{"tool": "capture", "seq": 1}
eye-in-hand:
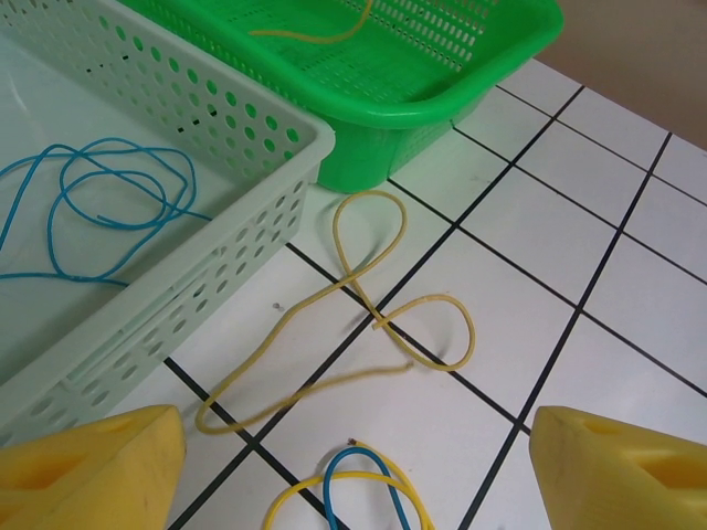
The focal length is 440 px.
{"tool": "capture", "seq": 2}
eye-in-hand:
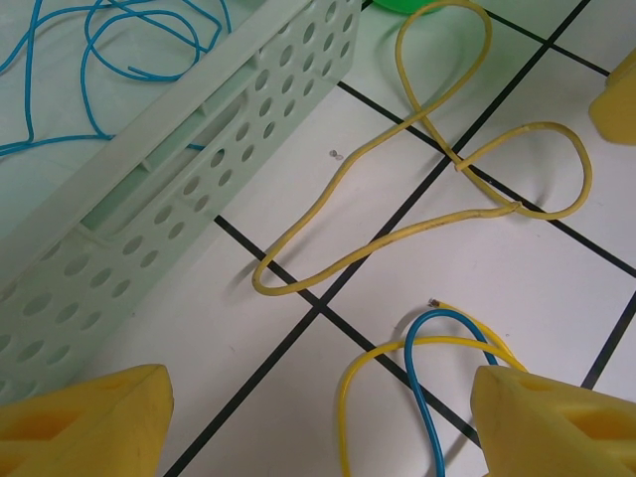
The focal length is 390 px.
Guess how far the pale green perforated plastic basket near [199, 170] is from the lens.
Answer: 6 inches
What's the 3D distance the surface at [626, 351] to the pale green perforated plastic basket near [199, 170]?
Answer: 7 inches
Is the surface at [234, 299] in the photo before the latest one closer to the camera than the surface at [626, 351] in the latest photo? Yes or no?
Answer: No
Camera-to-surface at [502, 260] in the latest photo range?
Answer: 7 inches
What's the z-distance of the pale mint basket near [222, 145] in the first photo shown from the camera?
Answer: 11 inches
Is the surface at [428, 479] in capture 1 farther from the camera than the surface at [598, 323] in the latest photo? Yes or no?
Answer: Yes
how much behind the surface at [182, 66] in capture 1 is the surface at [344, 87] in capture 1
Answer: 5 inches
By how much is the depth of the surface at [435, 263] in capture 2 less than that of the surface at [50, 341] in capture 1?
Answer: 2 inches
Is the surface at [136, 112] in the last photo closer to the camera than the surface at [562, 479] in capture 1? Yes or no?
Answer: No
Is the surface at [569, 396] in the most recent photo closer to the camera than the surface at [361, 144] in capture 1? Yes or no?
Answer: Yes
